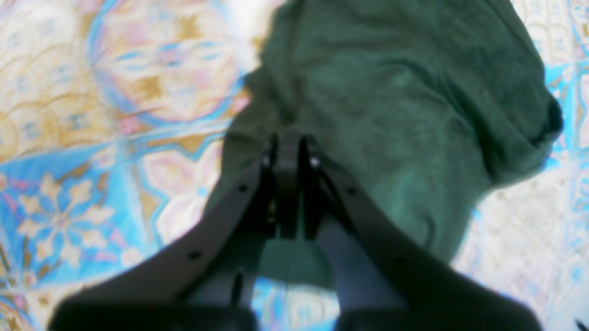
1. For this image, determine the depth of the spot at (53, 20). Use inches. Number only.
5.6
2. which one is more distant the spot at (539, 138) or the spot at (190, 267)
spot at (539, 138)
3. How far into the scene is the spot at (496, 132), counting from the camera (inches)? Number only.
7.1
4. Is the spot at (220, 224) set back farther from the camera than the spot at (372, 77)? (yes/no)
No
